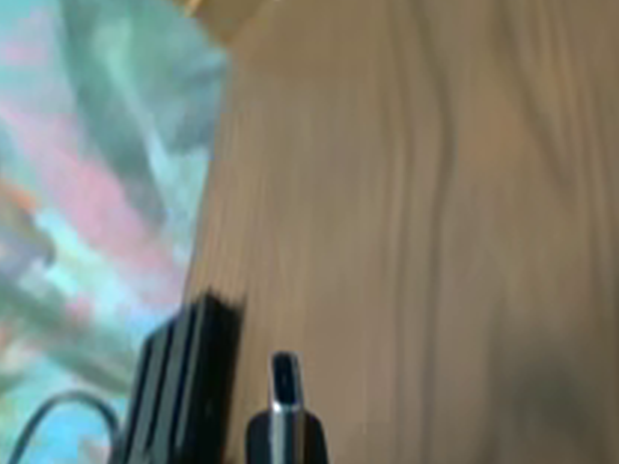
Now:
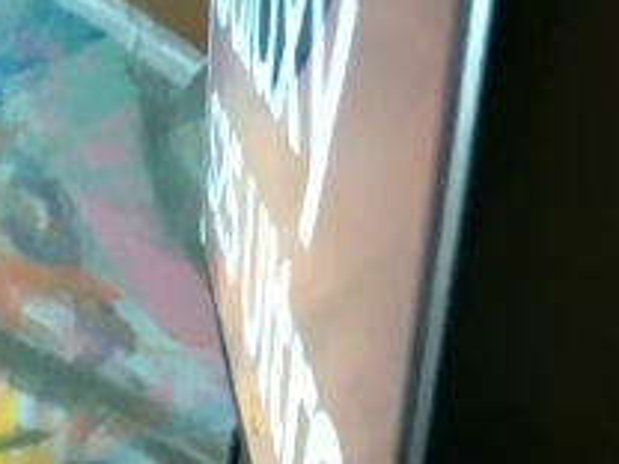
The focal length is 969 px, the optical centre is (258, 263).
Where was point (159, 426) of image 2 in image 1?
[79, 341]
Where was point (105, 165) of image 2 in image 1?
[24, 65]
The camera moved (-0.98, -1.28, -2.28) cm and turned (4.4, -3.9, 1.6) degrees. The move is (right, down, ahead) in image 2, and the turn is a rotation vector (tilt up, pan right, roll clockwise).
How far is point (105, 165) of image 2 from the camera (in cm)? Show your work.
In image 1: (24, 65)
Lens distortion: small
Corrected for the turn = (24, 65) rotated by (-4.4, 3.9, -1.6) degrees = (91, 149)
Disparity in y = 149 − 165 = -16 px
Pixels from centre = 149 − 263 = -114 px
Depth = (focal length × move down − pixels from centre × move ahead) / disparity = (969 × (-1.28) − (-114) × (-2.28)) / (-16) = (-1240.32 − 259.92) / (-16) = -1500.24 / (-16) = 93.8 cm
